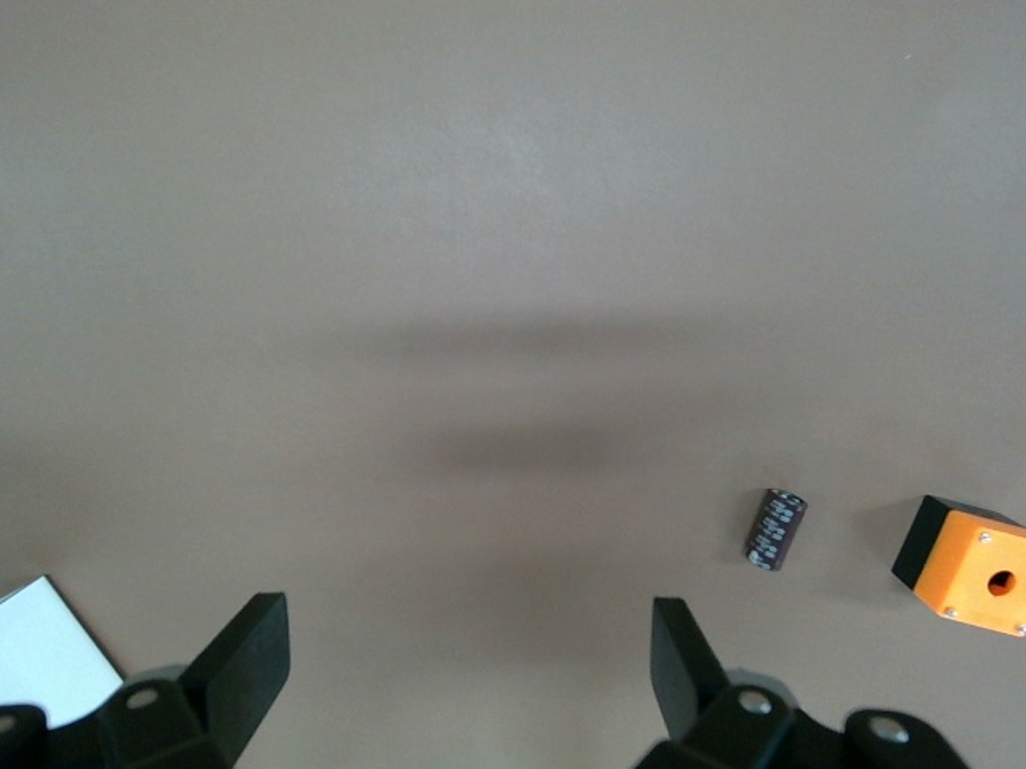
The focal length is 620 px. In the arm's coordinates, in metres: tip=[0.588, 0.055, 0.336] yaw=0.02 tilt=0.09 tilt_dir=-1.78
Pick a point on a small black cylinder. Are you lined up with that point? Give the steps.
Small black cylinder: at (775, 527)
Going straight down, the gripper lands at: (507, 378)
Error right in the picture ≈ 0.216 m
Error up in the picture ≈ -0.121 m
Picture right, in the arm's axes = (cos(yaw), sin(yaw)) = (cos(0.02), sin(0.02)) = (1.000, 0.020)
Picture up, in the arm's axes = (-sin(yaw), cos(yaw)) = (-0.020, 1.000)
Move = error right × picture right + error up × picture up = 0.216 × (1.000, 0.020) + (-0.121) × (-0.020, 1.000) = (0.218, -0.117) m
New position = tip + move = (0.588, 0.055) + (0.218, -0.117) = (0.806, -0.062) m
Distance to move = √(0.218² + (-0.117)²) = 0.247 m
Lined up (within 0.02 m)? 0.247 ≥ 0.02, so no
